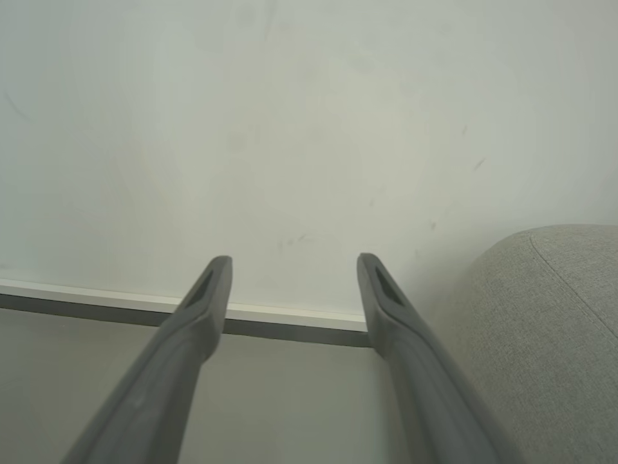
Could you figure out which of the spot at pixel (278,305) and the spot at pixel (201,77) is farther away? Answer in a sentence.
The more distant is the spot at pixel (278,305).

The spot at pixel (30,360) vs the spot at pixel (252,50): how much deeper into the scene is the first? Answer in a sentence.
The gap is 110 millimetres.

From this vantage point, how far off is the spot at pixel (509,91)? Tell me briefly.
Looks like 339 millimetres.

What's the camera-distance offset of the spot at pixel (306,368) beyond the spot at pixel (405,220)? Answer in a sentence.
The spot at pixel (306,368) sits 71 millimetres further back.

